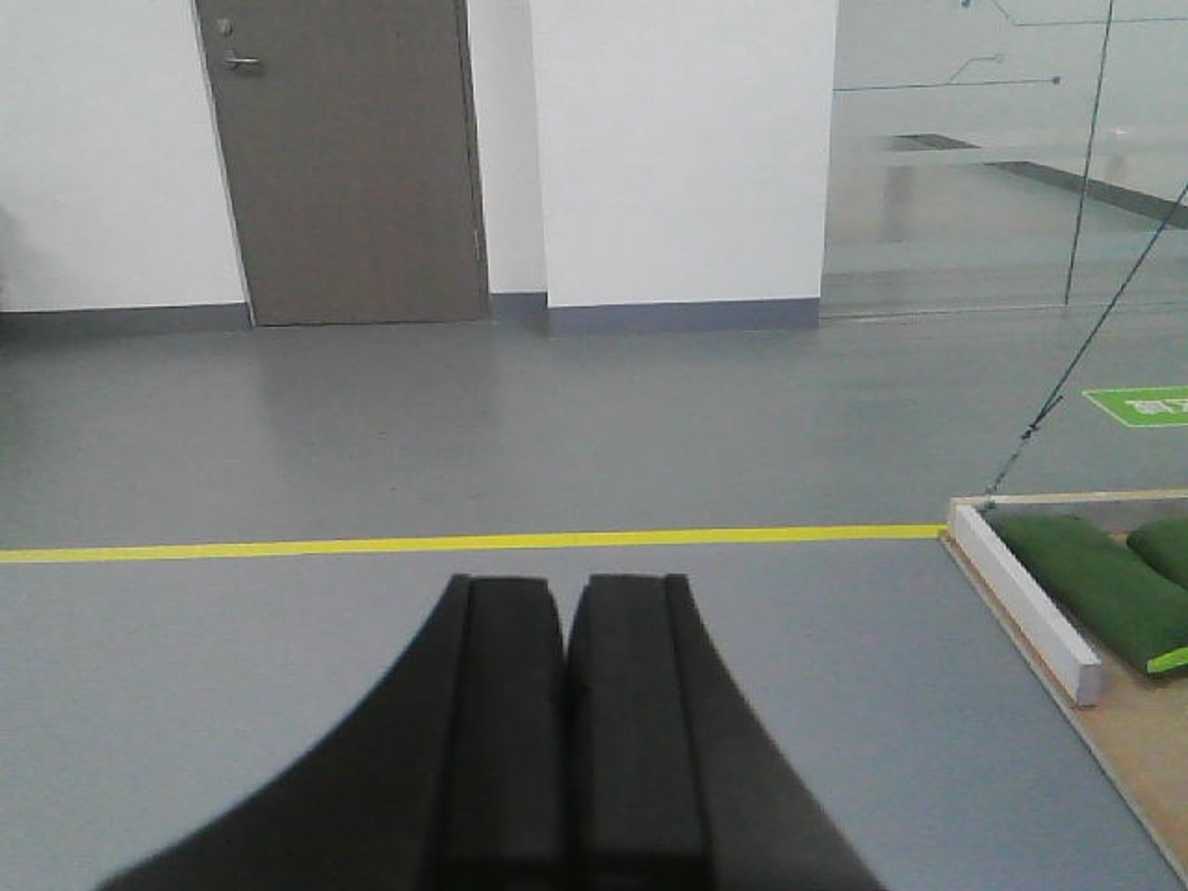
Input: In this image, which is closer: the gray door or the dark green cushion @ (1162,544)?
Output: the dark green cushion
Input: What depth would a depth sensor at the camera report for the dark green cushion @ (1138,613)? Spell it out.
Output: one hundred forty-five centimetres
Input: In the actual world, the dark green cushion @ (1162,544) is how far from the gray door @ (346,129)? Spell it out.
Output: two hundred seventy-five centimetres
